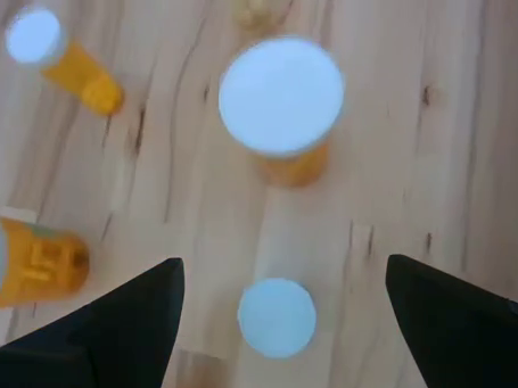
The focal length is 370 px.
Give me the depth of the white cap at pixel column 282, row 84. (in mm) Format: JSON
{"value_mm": 128}
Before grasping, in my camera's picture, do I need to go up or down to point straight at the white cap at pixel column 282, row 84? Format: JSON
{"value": "up"}
